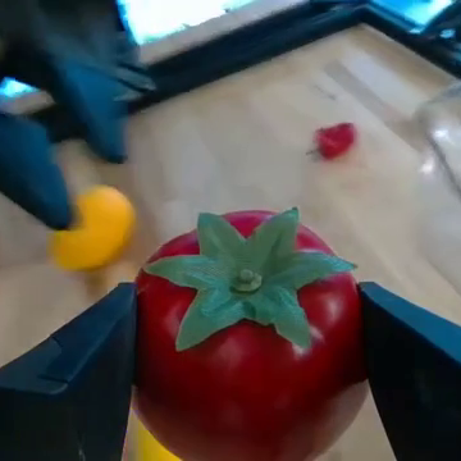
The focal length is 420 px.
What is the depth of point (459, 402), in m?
0.066
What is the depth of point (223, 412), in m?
0.092
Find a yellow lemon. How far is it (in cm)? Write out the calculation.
Pixel: (86, 247)
Edges: (68, 269), (120, 193)
Apparent span = sqrt((120 - 68)^2 + (269 - 193)^2) = 92 px
Real span ≈ 7.7 cm
Depth = focal length * real span / apparent span = 420 * 7.7 / 92 = 35.2 cm
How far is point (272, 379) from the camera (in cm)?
9.1
